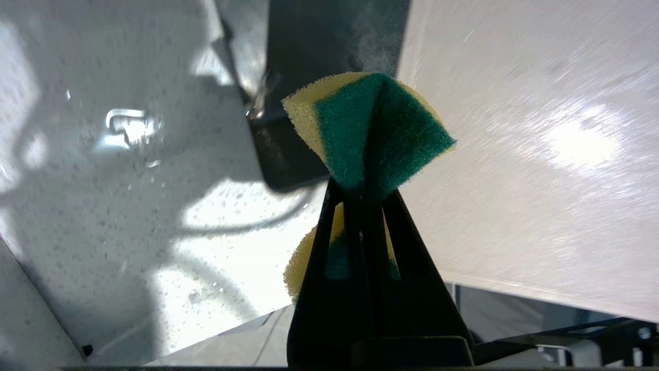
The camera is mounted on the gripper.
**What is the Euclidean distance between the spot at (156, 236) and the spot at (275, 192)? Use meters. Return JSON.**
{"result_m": 0.088}

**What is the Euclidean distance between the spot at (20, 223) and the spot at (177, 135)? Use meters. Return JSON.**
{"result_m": 0.106}

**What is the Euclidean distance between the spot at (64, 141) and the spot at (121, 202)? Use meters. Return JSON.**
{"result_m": 0.048}

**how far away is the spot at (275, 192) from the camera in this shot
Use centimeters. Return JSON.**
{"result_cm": 25.6}

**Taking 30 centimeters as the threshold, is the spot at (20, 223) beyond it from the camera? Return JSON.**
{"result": false}

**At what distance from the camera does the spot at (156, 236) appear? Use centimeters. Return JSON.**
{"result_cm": 23.6}

